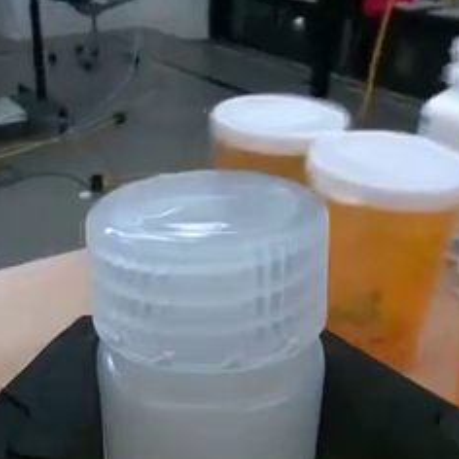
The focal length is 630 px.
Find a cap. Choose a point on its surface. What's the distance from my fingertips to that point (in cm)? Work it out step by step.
Where the fingertips would meet: pixel (207, 361), depth: about 11.0 cm
Cap: pixel (207, 238), depth: about 8.0 cm
Ahead = object depth - fingertip depth = 8.0 - 11.0 = -3.0 cm
Right of the fingertips: about -0.3 cm
Down from the fingertips: about -2.1 cm
Straight-line distance = sqrt(ahead^2 + right^2 + down^2) = sqrt((-3.0)^2 + (-0.3)^2 + (-2.1)^2) = 3.7 cm
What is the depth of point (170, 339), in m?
0.081
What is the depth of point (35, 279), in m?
0.240
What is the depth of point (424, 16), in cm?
236.5
